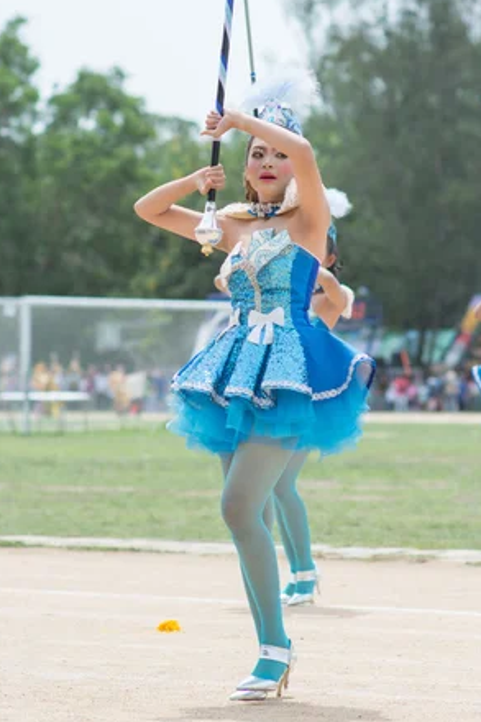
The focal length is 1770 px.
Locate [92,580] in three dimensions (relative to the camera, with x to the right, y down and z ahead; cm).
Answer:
(-87, 129, 1047)

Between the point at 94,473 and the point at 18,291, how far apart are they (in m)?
48.3

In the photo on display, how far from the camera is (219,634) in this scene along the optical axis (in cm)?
815

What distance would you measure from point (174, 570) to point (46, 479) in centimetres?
989

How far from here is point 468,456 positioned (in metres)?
25.2

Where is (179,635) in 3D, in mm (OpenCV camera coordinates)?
(-275, 1248, 8063)

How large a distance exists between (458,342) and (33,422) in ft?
86.6

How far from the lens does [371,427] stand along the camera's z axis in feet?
128

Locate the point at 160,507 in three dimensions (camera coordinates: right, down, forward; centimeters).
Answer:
(-75, 136, 1645)

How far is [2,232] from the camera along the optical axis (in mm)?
68480

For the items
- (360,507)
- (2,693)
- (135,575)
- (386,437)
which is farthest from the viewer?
(386,437)

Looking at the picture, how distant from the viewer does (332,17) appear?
59894 mm

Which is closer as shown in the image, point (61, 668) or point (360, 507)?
point (61, 668)

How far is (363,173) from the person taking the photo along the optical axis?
61.6 metres

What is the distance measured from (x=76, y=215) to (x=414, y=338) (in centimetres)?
1459

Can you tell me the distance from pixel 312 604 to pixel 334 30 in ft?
170

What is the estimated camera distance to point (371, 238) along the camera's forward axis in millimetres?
63522

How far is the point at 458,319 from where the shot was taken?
65.5 metres

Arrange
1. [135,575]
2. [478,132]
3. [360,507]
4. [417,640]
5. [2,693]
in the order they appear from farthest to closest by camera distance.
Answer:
[478,132] > [360,507] > [135,575] > [417,640] > [2,693]

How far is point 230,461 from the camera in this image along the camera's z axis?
6.78 m

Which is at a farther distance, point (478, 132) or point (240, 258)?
point (478, 132)

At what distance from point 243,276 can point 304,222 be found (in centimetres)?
31

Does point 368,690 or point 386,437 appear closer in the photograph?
point 368,690
